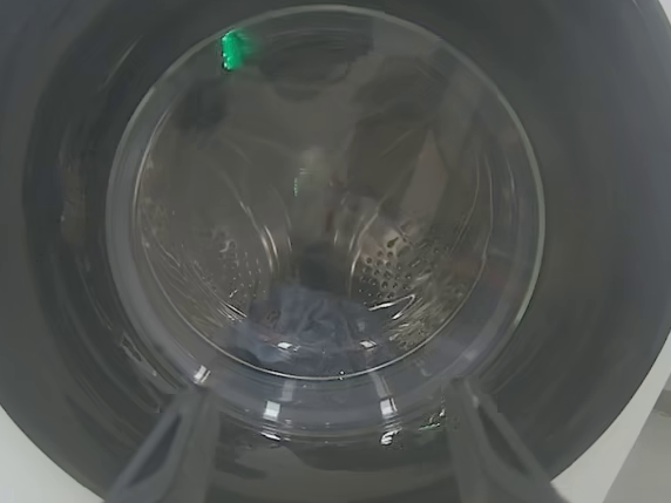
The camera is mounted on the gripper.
Q1. Which would the camera see as farther away: the point at 83,73 or the point at 395,461? Reply in plain English.
A1. That would be the point at 395,461.

Q2. Is it the point at 95,43 or the point at 150,143 that's farther from the camera? Reply in plain English.
A2. The point at 150,143, I'd say.

Q3. What's the camera depth reading for the point at 662,283, in mm? A rough figure will do. Reply in plain English.
A3. It's about 369 mm away.

